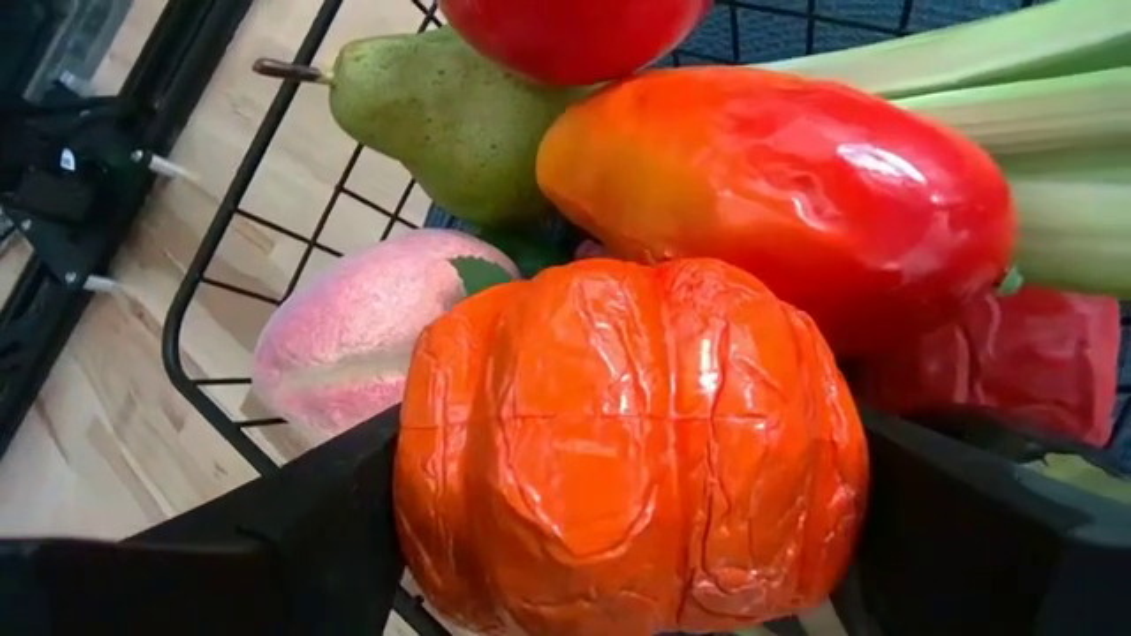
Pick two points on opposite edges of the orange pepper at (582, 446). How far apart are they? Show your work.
Actual span ≈ 6.7 cm
Endpoints: (398, 446), (866, 446)
Apparent span = 866 − 398 = 468 px
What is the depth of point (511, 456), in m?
0.073
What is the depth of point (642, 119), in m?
0.128
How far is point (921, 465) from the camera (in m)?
0.076
